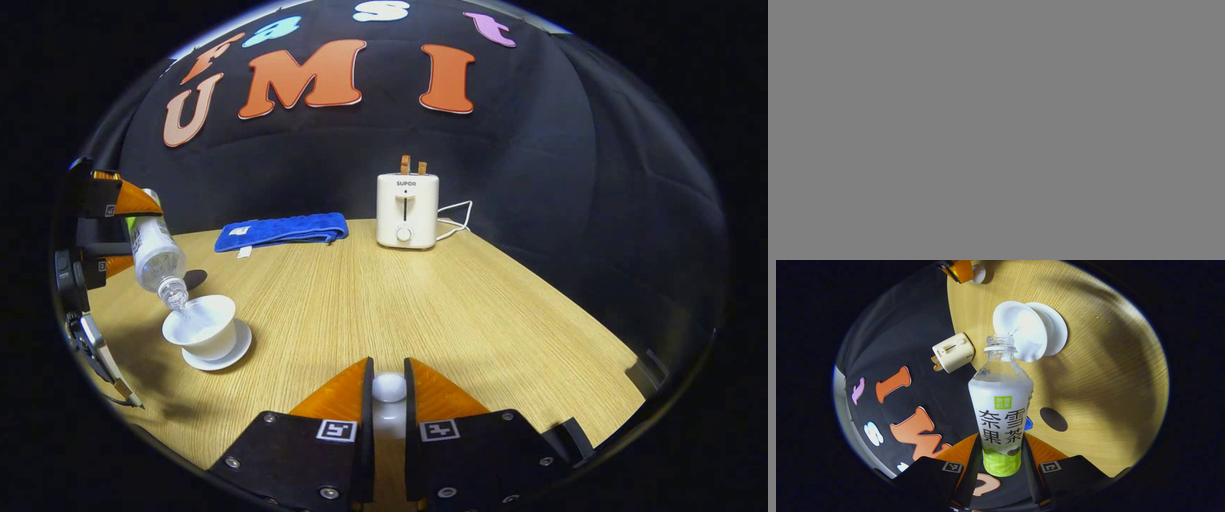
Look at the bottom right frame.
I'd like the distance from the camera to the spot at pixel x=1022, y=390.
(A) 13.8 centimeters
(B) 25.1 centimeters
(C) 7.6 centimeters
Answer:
C
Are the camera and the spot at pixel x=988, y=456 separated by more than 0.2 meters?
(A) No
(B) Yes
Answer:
A
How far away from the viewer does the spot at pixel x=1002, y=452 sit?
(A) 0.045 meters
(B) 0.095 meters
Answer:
B
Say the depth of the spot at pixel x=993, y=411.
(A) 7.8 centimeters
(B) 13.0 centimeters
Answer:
A
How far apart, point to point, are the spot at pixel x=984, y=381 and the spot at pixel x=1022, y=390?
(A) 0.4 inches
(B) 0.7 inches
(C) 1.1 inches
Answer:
C
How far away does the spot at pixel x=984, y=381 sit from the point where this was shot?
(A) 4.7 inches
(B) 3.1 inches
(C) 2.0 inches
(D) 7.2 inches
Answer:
B
